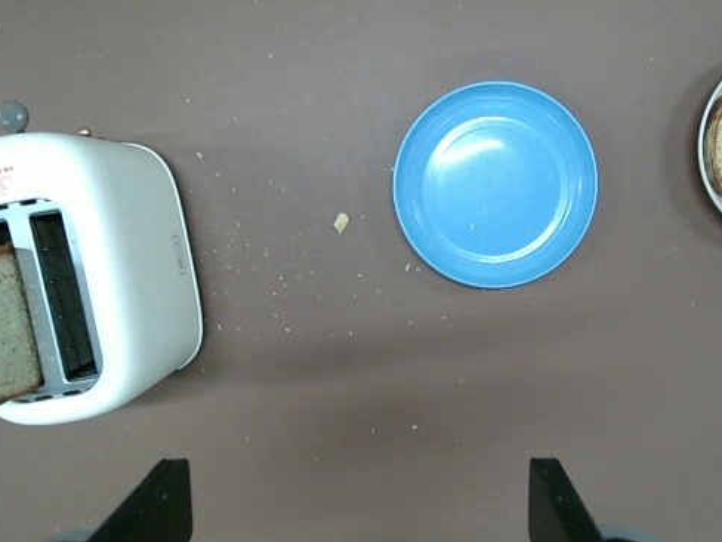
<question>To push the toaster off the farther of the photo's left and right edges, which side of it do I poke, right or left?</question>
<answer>left</answer>
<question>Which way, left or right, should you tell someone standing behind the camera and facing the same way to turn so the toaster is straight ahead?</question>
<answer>left</answer>
